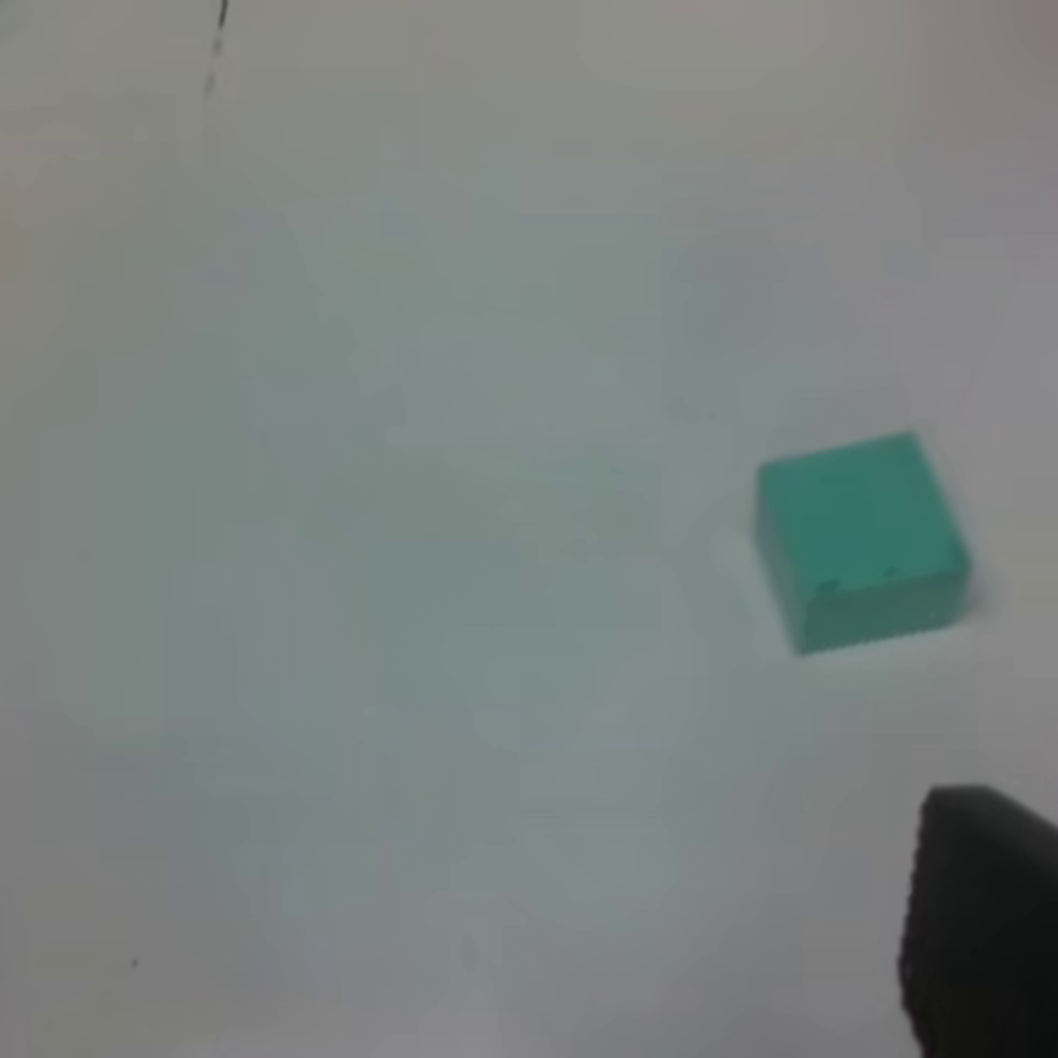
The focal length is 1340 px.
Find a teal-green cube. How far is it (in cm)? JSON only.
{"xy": [867, 556], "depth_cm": 33.3}
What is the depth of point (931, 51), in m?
0.46
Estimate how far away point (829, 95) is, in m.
0.46
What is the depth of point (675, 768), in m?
0.35
